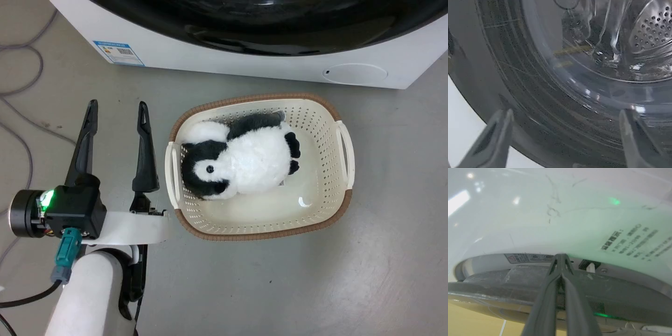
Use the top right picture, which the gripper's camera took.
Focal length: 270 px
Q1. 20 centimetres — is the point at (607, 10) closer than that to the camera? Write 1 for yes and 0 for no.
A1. 0

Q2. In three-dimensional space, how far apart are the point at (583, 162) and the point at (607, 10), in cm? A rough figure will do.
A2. About 19 centimetres.

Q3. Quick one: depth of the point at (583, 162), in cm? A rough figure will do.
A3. Looks like 35 centimetres.

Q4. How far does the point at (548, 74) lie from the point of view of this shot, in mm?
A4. It's roughly 336 millimetres from the lens.

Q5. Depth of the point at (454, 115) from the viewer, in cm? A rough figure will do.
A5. Close to 37 centimetres.

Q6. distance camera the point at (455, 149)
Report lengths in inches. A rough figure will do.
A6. Around 16 inches.

